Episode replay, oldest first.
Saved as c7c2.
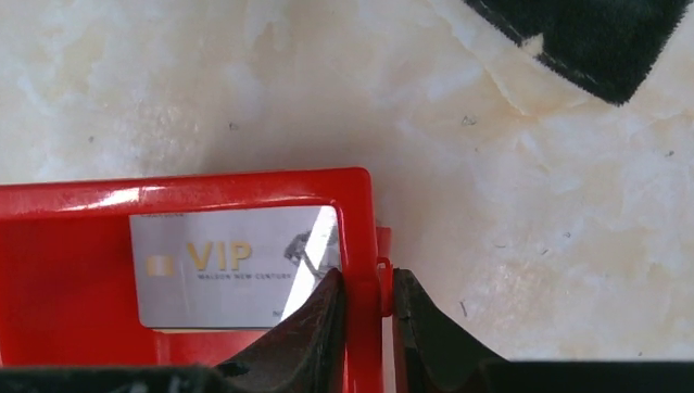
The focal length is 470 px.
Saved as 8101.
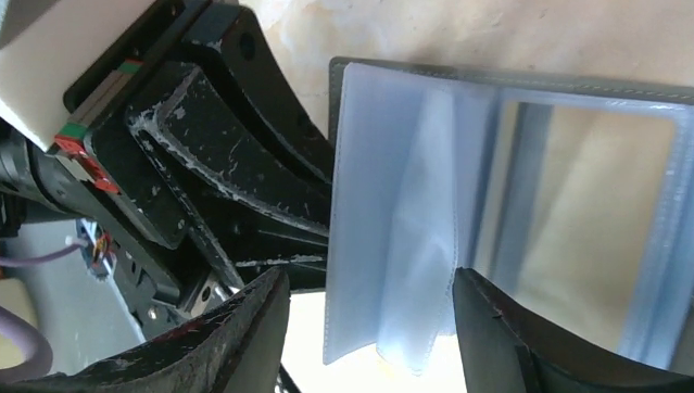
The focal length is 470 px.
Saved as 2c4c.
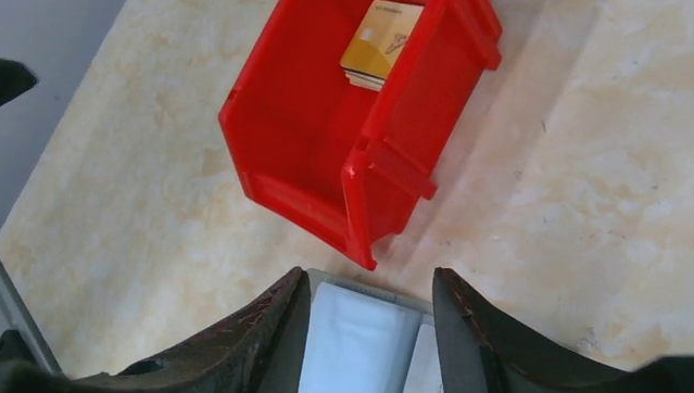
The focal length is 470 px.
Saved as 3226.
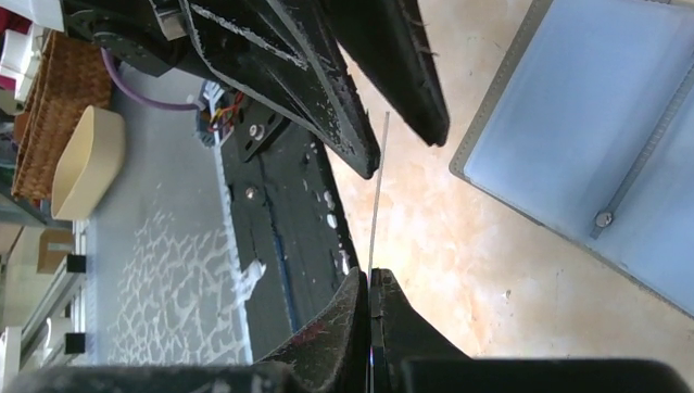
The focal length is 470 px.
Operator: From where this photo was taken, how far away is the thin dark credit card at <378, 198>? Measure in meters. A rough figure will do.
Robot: 0.29
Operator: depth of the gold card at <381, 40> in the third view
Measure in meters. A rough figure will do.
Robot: 0.32
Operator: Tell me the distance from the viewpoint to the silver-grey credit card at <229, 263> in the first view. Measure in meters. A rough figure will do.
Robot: 0.19
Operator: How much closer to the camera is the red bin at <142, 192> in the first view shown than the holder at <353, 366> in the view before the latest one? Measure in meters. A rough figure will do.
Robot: 0.12
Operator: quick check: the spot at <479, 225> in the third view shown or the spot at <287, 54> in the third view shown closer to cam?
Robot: spot at <479, 225> in the third view shown
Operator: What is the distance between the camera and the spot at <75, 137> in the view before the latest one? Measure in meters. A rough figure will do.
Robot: 0.59
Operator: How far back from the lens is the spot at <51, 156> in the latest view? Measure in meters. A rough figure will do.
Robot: 0.75
